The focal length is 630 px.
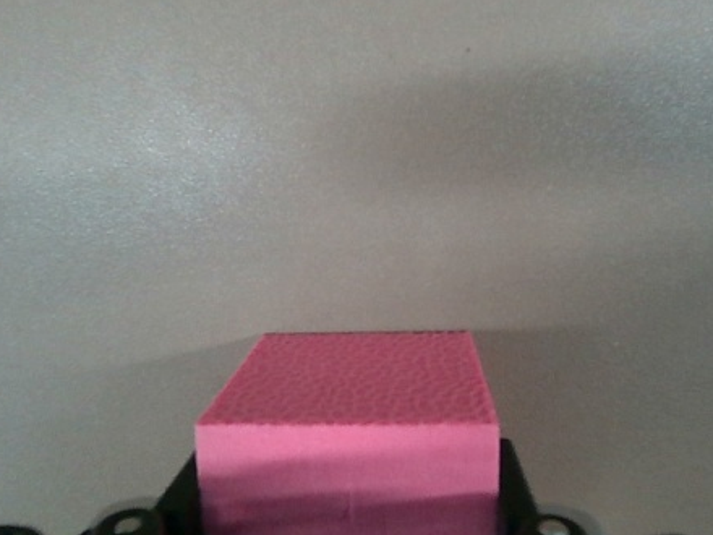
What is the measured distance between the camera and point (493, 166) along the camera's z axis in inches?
6.65

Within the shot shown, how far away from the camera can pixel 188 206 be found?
0.18 m

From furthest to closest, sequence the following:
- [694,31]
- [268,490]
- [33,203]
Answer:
[33,203] > [694,31] > [268,490]

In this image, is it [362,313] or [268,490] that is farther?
[362,313]

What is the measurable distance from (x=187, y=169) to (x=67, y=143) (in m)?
0.03

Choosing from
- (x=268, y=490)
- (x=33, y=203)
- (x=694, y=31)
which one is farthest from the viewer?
(x=33, y=203)

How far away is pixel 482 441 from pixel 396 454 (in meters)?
0.02

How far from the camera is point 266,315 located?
0.18 m

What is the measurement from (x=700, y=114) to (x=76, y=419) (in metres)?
0.20

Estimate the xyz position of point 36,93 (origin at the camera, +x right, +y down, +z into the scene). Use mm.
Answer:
(-87, -48, 174)

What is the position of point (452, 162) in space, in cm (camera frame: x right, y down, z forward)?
(2.6, -2.9, 17.0)

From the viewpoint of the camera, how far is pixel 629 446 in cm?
18.2

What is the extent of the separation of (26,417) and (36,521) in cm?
3.4

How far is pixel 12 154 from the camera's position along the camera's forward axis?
17.8 cm

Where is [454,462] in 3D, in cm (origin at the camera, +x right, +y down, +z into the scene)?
(2.0, 3.9, 12.6)

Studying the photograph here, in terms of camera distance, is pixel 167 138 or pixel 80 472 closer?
pixel 167 138

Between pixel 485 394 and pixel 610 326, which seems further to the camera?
pixel 610 326

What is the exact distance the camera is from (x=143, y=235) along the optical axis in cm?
18.0

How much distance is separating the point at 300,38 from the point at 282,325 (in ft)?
0.26

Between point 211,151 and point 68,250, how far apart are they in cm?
5.0

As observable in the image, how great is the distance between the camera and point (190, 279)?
0.596ft

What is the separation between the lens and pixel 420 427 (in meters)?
0.12

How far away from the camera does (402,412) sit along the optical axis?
132 mm
